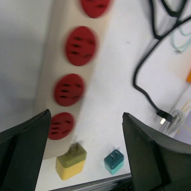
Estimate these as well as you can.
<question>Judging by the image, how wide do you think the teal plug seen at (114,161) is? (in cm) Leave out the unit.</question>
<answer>5.1</answer>
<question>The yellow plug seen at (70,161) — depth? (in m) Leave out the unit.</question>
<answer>0.228</answer>
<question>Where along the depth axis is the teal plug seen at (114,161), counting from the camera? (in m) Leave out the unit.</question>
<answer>0.345</answer>
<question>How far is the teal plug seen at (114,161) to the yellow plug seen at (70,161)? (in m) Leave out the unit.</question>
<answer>0.151</answer>
